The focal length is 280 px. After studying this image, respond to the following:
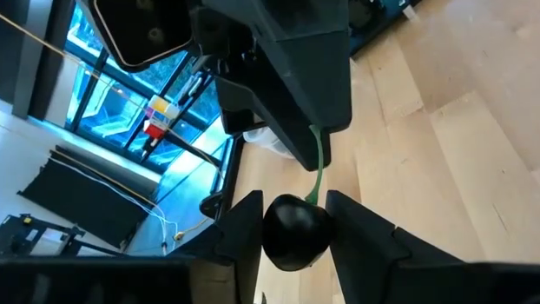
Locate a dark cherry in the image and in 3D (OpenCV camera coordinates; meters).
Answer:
(293, 231), at (0.008, 0.026, 0.091)

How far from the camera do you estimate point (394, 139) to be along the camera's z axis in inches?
12.43

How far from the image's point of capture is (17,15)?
2.87 metres

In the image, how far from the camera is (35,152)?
3708mm

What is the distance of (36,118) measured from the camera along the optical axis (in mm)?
3810

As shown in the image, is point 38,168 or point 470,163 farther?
point 38,168

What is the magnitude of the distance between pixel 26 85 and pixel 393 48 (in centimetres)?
436.5

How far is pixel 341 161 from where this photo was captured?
0.37 m

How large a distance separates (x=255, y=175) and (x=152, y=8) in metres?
0.41

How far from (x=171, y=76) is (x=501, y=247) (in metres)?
3.62

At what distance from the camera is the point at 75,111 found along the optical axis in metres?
3.77

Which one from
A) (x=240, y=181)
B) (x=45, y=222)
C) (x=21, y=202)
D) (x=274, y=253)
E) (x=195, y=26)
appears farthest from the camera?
(x=21, y=202)

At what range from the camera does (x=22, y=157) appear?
3.61 m

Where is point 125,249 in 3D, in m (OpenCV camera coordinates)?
(-1.980, 1.338, 3.819)

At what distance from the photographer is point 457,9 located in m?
0.34

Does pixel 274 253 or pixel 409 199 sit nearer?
pixel 274 253

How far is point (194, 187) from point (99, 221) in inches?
58.39

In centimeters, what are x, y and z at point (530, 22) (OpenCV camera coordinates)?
(24.0, -12.0, 25.7)
